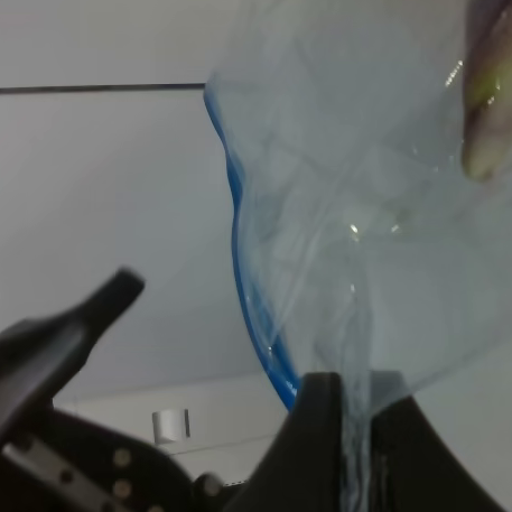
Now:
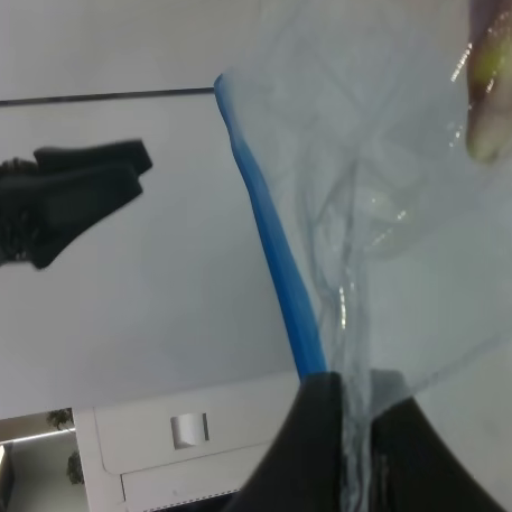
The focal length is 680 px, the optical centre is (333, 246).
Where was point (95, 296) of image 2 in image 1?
[78, 289]
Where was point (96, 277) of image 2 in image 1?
[79, 270]
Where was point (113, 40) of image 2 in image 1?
[100, 33]
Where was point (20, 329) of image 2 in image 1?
[1, 322]
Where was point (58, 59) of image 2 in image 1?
[44, 51]
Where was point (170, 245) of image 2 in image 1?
[155, 240]
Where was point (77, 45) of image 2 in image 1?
[64, 36]
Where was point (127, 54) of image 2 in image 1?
[114, 47]
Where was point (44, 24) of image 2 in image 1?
[30, 14]
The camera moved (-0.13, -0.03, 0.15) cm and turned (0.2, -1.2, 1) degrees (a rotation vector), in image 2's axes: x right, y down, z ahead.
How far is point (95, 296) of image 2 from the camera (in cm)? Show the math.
Same point in image 1: (78, 289)
Lens distortion: small
With the camera's turn undone = (78, 289) rotated by (-0.2, 1.2, -1) degrees = (95, 295)
Parallax in y = 295 - 296 = -1 px, too small to triangulate
Depth by eye ≈ 71.2 cm
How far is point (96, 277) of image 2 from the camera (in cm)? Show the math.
Same point in image 1: (79, 270)
Lens distortion: small
With the camera's turn undone = (79, 270) rotated by (-0.2, 1.2, -1) degrees = (96, 276)
Parallax in y = 276 - 277 = -1 px, too small to triangulate
Depth by eye ≈ 70.2 cm
